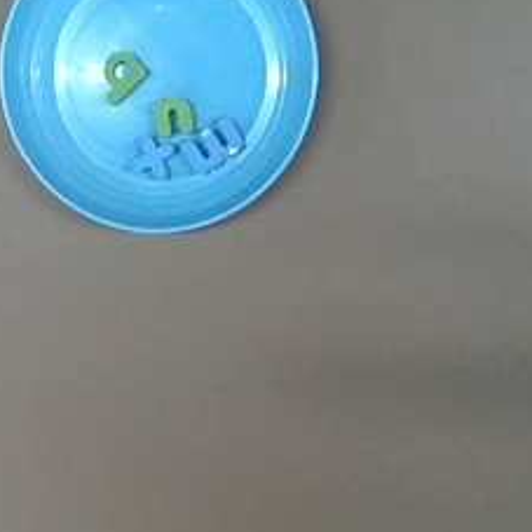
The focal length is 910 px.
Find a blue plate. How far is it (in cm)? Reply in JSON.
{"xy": [158, 64], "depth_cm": 58.2}
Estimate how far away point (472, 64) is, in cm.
57.6
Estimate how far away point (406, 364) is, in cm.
61.4
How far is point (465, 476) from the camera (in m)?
0.625
